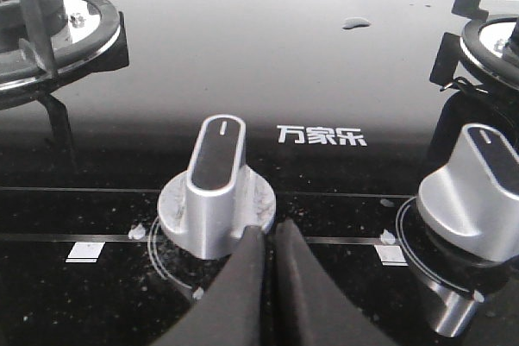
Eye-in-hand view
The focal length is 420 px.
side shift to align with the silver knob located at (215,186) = 17 millimeters to the left
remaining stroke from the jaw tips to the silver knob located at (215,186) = 26 millimeters
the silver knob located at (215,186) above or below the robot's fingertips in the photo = above
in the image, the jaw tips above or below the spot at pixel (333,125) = below
